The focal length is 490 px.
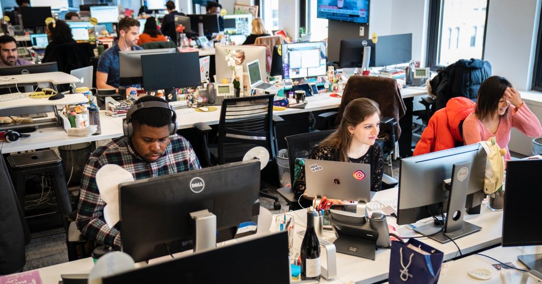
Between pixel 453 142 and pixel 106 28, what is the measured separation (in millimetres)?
7723

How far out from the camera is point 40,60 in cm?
698

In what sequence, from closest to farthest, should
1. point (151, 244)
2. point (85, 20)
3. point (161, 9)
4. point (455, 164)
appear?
point (151, 244) < point (455, 164) < point (85, 20) < point (161, 9)

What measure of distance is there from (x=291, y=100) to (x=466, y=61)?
1.67 meters

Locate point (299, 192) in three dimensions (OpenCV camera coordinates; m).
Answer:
(0.15, 0.27, 2.61)

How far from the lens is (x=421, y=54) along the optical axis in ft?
20.4

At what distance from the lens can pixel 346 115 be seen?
8.86 feet

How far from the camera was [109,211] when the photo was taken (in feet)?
4.89

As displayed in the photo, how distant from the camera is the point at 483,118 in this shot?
120 inches

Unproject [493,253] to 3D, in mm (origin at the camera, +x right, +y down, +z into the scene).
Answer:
(940, 471, 2074)

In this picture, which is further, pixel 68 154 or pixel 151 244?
pixel 68 154

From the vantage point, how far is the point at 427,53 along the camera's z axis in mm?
6215

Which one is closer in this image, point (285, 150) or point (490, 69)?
point (285, 150)

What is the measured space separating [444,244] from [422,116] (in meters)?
3.16

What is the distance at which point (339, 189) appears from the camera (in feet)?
7.26

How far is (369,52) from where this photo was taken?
17.4 feet

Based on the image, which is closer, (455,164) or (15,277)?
(15,277)

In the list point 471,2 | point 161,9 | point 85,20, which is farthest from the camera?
point 161,9

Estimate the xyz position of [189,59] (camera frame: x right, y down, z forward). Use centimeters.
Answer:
(-71, -72, 432)

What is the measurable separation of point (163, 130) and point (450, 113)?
1980 millimetres

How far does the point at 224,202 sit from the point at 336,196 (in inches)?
30.3

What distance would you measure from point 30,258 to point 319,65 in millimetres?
3155

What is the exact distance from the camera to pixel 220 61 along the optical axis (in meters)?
4.69
